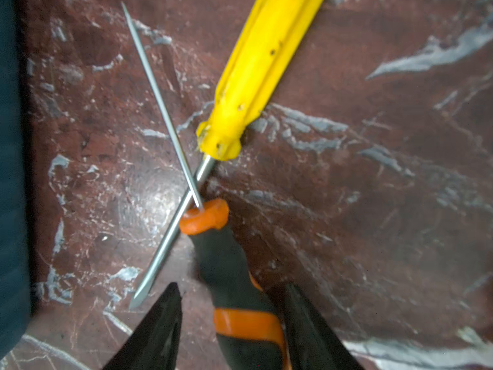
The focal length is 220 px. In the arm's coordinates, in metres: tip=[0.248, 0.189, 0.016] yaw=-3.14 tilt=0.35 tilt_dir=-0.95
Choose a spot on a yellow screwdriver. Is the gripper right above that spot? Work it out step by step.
Yellow screwdriver: at (261, 57)
Going straight down, the gripper lands at: (232, 296)
Gap right in the image ≈ 0.010 m
Gap up in the image ≈ 0.087 m
Image right, in the arm's axes = (cos(yaw), sin(yaw)) = (cos(-3.14), sin(-3.14)) = (-1.000, -0.002)
Image up, in the arm's axes = (-sin(yaw), cos(yaw)) = (0.002, -1.000)
Move = gap right × image right + gap up × image up = 0.010 × (-1.000, -0.002) + 0.087 × (0.002, -1.000) = (-0.010, -0.087) m
Goal = tip + move = (0.248, 0.189) + (-0.010, -0.087) = (0.238, 0.102) m
Distance to move = √((-0.010)² + (-0.087)²) = 0.088 m
Lined up (within 0.02 m)? 0.088 ≥ 0.02, so no
